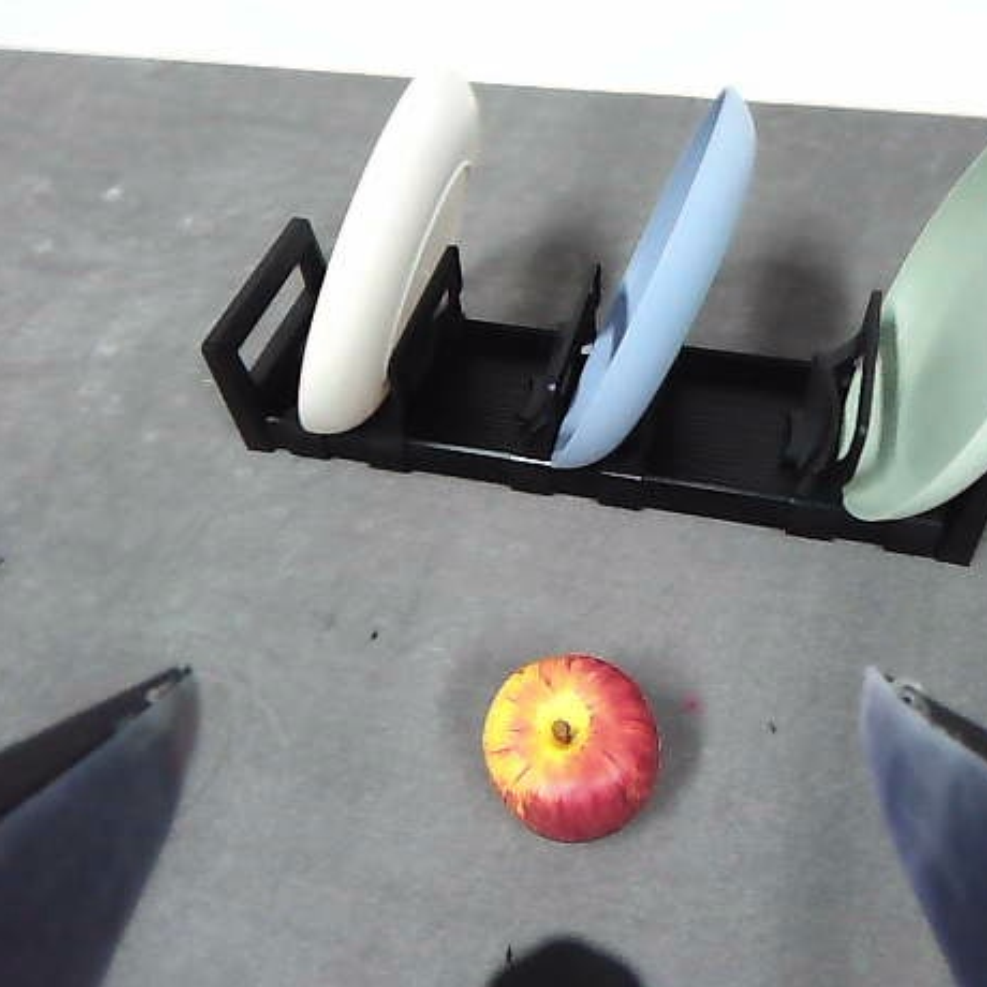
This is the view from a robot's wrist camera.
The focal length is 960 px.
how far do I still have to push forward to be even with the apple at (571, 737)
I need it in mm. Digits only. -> 205
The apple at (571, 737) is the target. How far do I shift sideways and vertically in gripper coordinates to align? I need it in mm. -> 8 right / 148 down
